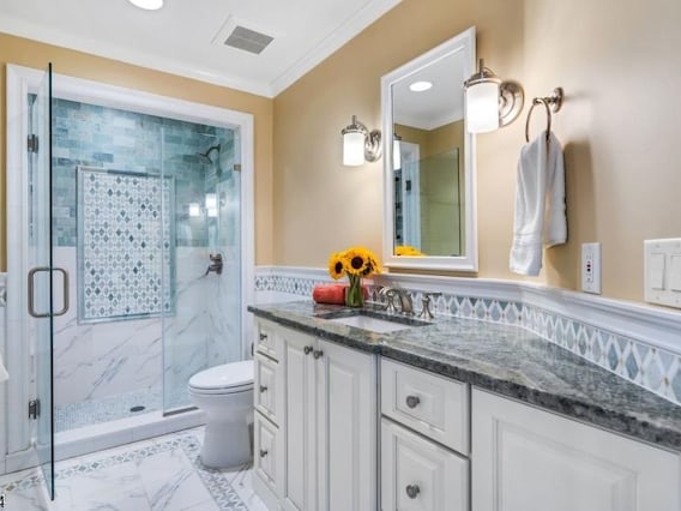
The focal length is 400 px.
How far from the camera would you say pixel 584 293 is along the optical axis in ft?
3.58

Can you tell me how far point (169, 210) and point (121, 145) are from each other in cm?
73

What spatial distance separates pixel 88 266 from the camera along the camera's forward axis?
3104 millimetres

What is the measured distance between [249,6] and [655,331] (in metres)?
2.19

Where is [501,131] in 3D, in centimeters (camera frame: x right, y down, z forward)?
(60, -46, 151)

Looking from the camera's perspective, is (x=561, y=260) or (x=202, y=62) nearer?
(x=561, y=260)

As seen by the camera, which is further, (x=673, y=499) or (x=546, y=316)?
(x=546, y=316)

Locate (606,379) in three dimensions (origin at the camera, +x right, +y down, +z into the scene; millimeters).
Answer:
(577, 270, 891)

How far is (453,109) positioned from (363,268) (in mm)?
815

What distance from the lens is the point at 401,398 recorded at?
3.82 ft

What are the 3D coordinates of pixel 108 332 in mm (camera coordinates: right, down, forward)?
(-1889, 629, 3161)

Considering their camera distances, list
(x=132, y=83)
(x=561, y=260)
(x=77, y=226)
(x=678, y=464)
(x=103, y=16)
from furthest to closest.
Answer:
(x=77, y=226) → (x=132, y=83) → (x=103, y=16) → (x=561, y=260) → (x=678, y=464)

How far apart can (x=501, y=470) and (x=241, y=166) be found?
2578mm

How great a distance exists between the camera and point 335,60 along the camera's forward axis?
240 cm

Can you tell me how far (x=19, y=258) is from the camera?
84.3 inches

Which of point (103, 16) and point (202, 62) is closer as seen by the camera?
point (103, 16)

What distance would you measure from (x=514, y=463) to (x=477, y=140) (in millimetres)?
1173

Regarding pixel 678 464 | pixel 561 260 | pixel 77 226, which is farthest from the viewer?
pixel 77 226

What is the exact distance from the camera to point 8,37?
2.12 m

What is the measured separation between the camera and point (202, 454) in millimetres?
2247

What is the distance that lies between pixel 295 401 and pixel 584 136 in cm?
134

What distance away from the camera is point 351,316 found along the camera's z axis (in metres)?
1.92

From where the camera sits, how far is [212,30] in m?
2.26
